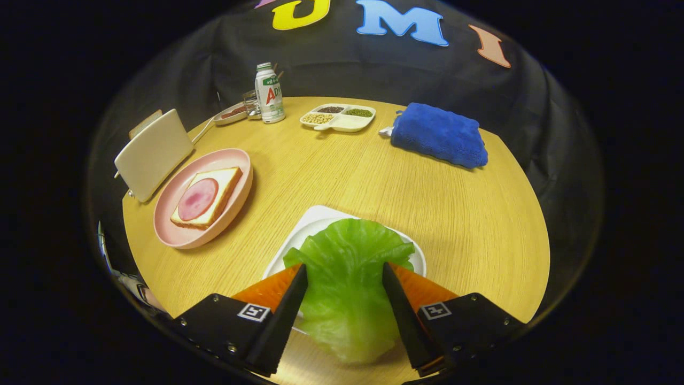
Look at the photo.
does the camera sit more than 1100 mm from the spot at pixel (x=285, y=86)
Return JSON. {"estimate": false}
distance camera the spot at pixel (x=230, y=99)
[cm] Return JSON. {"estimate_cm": 69.8}
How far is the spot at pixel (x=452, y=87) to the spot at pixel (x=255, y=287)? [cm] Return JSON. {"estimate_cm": 79.4}
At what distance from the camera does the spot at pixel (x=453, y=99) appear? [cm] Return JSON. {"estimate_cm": 46.6}
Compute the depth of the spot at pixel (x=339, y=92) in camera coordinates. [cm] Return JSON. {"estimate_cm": 58.8}
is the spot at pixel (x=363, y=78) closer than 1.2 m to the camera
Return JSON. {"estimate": true}
